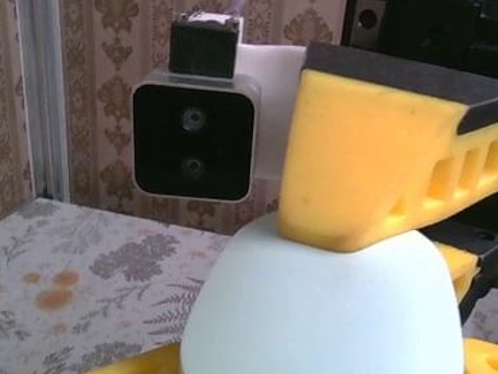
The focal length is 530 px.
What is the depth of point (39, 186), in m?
0.845
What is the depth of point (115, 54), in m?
0.776
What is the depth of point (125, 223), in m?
0.764
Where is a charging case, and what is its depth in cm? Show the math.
Location: (323, 365)
Edge pixels: (181, 353), (462, 353)
Size in the image = 462 - 181 = 281 px
True size ≈ 3.7 cm
Depth = focal length * true size / size in the image = 530 * 3.7 / 281 = 7.0 cm
